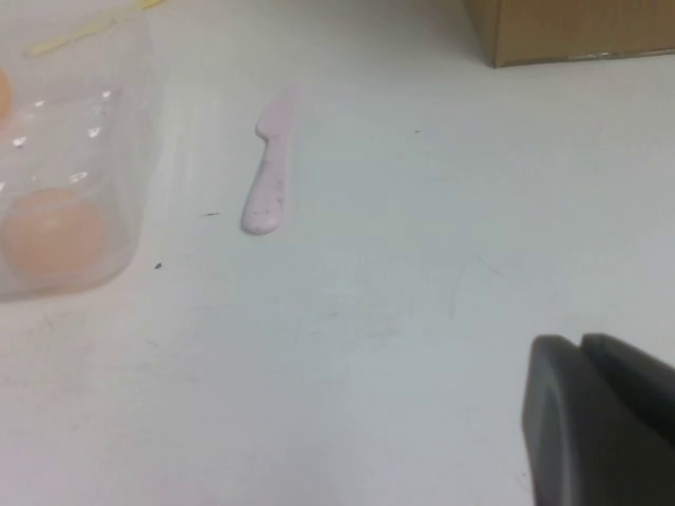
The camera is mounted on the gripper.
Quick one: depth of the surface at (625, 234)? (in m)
About 0.317m from the camera.
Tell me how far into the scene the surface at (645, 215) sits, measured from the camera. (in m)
About 0.326m from the camera.
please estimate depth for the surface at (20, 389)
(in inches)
11.3in, roughly.
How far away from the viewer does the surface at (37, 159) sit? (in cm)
It's 41.7cm away.
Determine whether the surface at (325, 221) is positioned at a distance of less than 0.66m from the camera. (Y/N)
Y
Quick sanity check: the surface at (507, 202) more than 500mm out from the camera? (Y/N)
N
